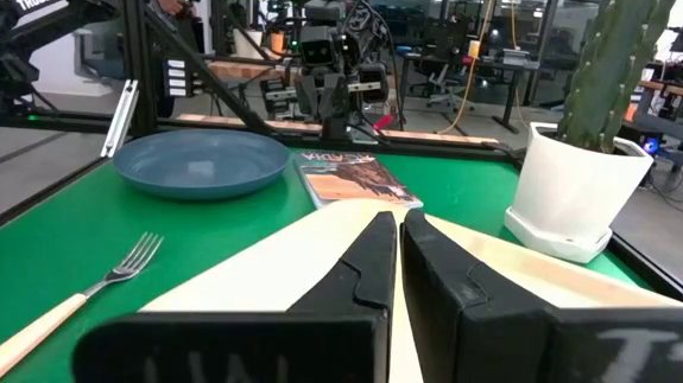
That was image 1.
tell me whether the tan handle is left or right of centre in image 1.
left
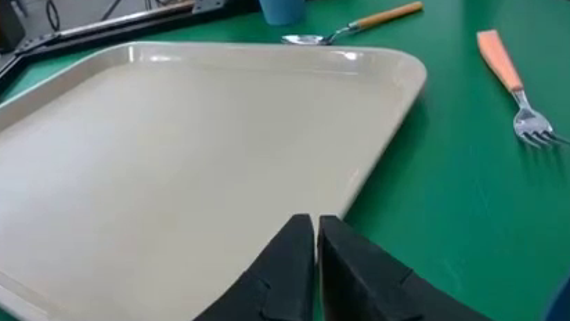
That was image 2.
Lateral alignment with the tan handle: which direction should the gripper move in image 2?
right
